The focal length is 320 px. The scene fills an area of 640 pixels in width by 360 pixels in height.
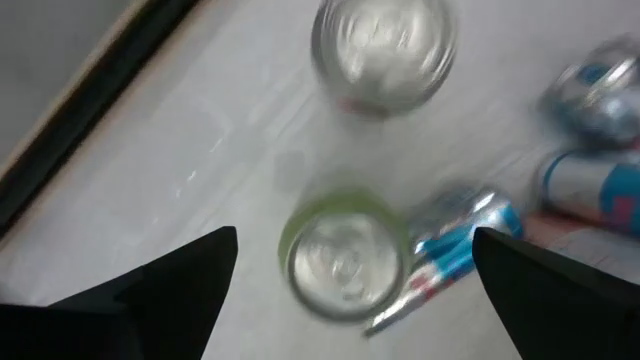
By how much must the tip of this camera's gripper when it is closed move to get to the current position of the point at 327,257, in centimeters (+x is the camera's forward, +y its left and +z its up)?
(3.3, 0.8, -1.4)

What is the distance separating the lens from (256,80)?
25.1 cm

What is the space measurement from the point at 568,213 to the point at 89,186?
1.232ft

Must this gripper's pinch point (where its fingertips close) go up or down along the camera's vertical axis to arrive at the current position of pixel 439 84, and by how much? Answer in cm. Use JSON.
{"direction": "up", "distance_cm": 6.1}

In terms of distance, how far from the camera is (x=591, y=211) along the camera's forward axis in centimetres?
21.0

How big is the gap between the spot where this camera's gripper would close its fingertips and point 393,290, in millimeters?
51

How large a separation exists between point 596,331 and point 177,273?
0.087 metres

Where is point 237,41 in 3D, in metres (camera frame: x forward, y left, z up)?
(0.247, 0.065, 0.109)

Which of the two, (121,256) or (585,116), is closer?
(585,116)

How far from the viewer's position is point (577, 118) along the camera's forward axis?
0.736 ft

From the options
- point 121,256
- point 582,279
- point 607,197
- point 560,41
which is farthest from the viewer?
point 121,256

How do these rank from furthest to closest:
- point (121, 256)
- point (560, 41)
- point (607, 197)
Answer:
point (121, 256) → point (560, 41) → point (607, 197)

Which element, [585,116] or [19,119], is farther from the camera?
[19,119]

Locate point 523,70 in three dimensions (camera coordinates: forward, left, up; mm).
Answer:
(248, -155, 87)

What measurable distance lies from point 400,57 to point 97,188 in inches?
10.25

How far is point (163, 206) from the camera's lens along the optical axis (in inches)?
10.45

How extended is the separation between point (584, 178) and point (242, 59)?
0.259 meters

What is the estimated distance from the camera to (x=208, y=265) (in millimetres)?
87

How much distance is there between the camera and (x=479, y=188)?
0.854 feet

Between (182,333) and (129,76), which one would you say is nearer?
(182,333)

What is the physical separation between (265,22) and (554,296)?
0.811 ft

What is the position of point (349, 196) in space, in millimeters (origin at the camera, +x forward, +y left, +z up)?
(263, -22, -11)

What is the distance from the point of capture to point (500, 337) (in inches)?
10.94

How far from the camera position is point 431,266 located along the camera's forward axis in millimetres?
215

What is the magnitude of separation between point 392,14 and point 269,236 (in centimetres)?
19.3

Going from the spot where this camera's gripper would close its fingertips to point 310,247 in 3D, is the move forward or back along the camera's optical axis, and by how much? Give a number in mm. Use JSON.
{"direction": "forward", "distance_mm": 33}

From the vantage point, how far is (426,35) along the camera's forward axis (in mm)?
128
